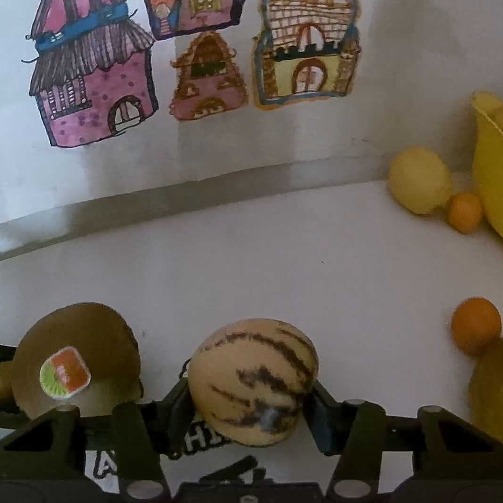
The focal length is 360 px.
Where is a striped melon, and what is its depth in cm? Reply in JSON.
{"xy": [251, 377], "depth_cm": 11.0}
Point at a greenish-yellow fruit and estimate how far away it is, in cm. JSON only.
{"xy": [419, 183], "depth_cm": 24.5}
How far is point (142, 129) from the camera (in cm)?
19.6
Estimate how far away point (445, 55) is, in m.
0.214
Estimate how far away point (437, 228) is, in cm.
25.8
